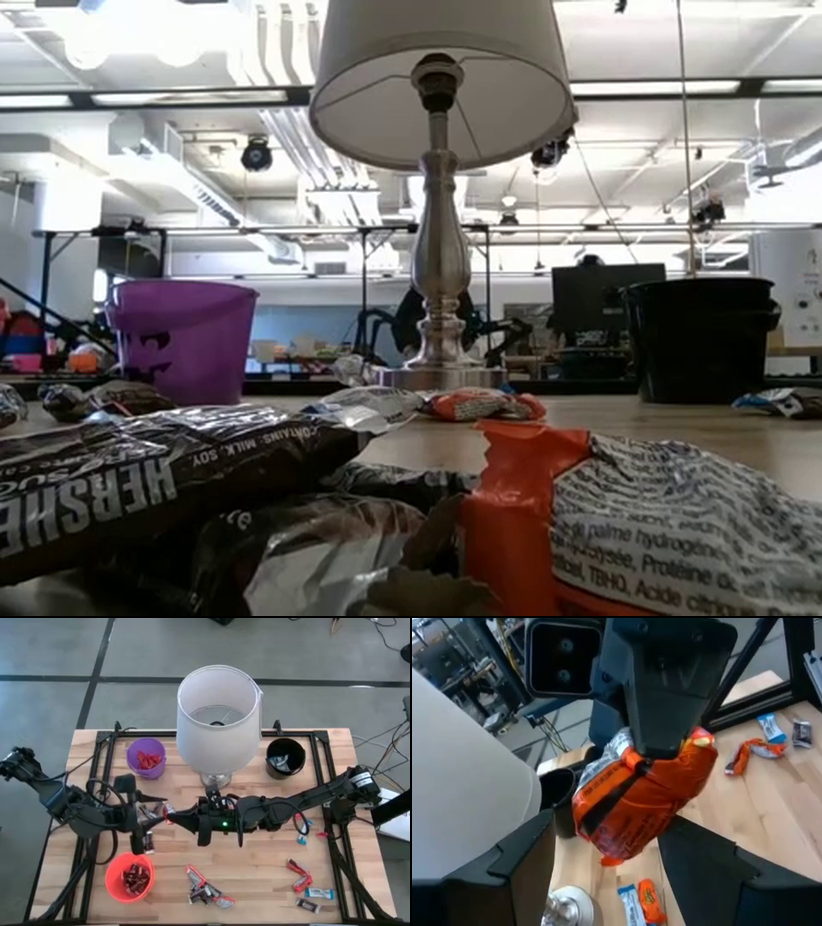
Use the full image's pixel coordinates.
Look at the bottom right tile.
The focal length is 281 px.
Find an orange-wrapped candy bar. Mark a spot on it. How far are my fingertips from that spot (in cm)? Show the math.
Where the fingertips would meet: pixel (608, 821), depth ≈ 11.0 cm
Orange-wrapped candy bar: pixel (648, 796), depth ≈ 9.0 cm
Forward = object depth − fingertip depth = 9.0 − 11.0 = -2.0 cm
Right of the fingertips ≈ 1.1 cm
Down from the fingertips ≈ -1.1 cm
Distance = √(forward² + right² + down²) = √((-2.0)² + 1.1² + (-1.1)²) = 2.5 cm
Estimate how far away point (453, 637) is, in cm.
369.7
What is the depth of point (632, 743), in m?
0.094
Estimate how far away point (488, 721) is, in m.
3.866
